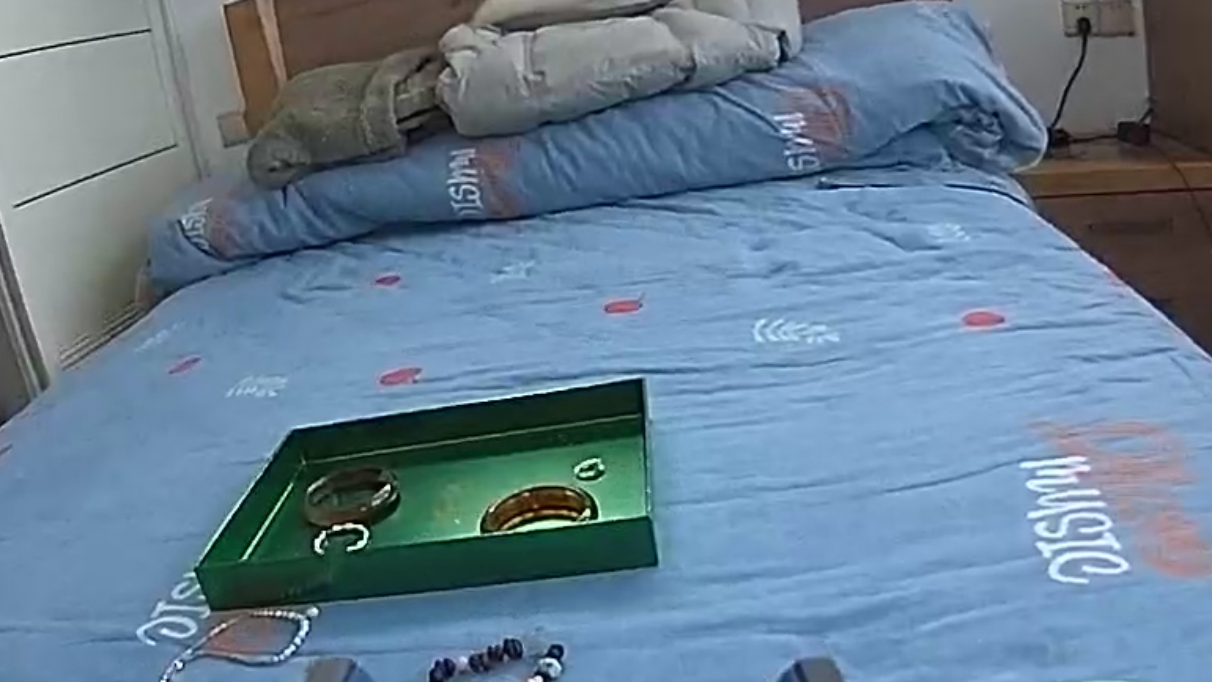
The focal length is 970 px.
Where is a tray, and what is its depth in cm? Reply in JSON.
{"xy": [452, 460], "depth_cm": 75.7}
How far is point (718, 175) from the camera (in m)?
1.503
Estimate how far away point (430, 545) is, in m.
0.577
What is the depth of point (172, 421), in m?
0.988
